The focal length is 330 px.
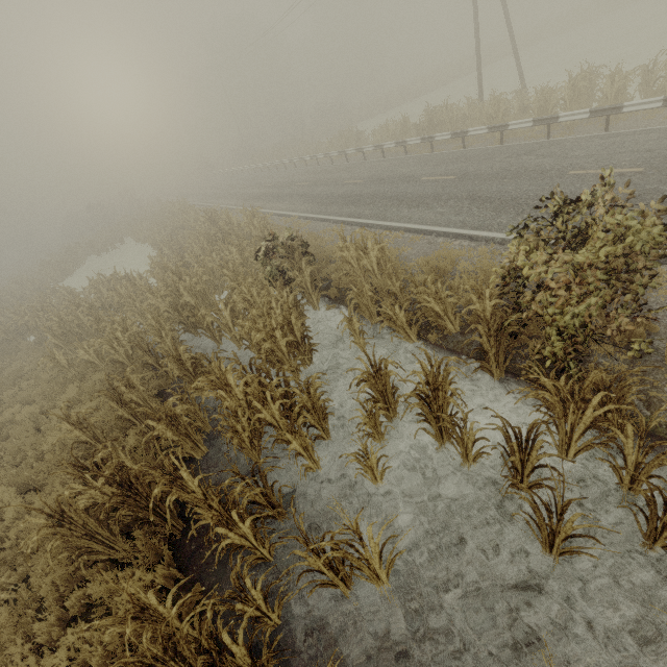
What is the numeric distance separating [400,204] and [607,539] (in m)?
11.9

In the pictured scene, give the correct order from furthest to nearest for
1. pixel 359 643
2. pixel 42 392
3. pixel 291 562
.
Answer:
pixel 42 392
pixel 291 562
pixel 359 643

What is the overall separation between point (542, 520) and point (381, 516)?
86.9 inches

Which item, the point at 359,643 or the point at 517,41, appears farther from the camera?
the point at 517,41

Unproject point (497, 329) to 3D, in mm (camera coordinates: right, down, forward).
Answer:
(2580, -57, 5242)

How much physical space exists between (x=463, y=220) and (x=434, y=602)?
9.61 m

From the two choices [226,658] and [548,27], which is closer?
[226,658]

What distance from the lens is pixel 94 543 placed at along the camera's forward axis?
5262 mm

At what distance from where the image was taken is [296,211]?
18188mm

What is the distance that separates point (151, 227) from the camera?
88.9 ft

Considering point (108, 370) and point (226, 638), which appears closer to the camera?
point (226, 638)

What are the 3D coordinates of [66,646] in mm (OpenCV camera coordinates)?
(-3789, 4439, 4727)

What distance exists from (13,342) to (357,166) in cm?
2114

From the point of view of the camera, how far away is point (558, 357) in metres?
4.84

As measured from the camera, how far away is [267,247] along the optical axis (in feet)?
33.9

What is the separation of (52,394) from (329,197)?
1447 centimetres

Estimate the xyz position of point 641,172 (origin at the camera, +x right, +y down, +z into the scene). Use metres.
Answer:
(7.96, -4.16, 8.62)

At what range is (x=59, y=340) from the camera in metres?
13.1

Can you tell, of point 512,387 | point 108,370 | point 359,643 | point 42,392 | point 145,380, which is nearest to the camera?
point 359,643

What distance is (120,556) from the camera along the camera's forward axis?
522 centimetres

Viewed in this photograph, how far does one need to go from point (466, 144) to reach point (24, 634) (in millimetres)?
21870

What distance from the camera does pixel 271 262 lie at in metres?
10.3
